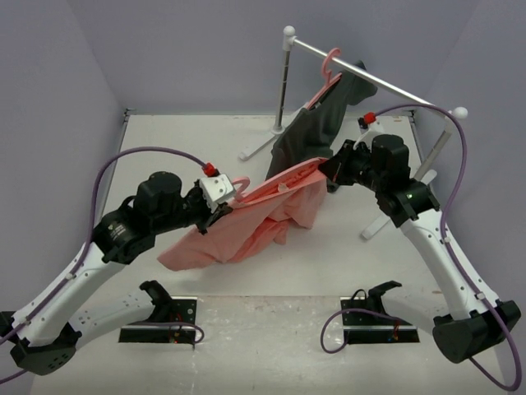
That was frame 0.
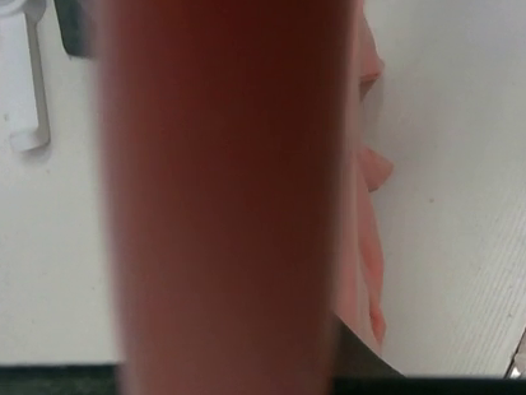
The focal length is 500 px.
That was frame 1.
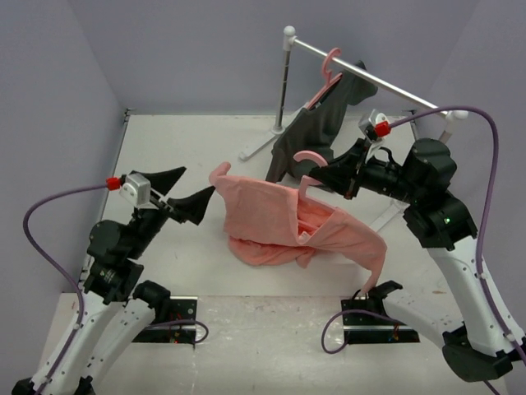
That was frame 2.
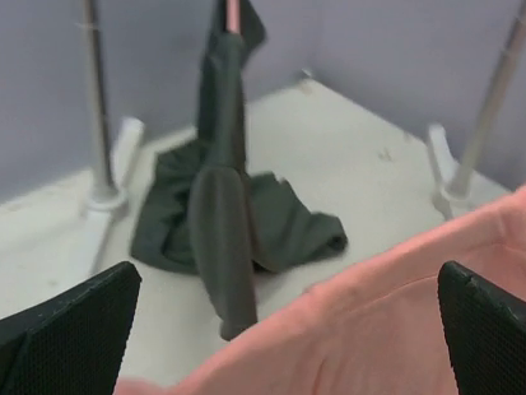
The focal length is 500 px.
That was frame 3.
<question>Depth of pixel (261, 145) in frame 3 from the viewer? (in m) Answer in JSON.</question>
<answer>{"estimate_m": 0.829}</answer>
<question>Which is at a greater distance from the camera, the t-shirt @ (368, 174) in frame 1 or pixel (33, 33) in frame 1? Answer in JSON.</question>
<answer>{"estimate": "pixel (33, 33) in frame 1"}</answer>
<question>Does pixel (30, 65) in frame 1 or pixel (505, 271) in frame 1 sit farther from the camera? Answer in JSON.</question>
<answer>{"estimate": "pixel (30, 65) in frame 1"}</answer>
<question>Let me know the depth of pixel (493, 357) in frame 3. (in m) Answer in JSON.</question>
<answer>{"estimate_m": 0.103}</answer>
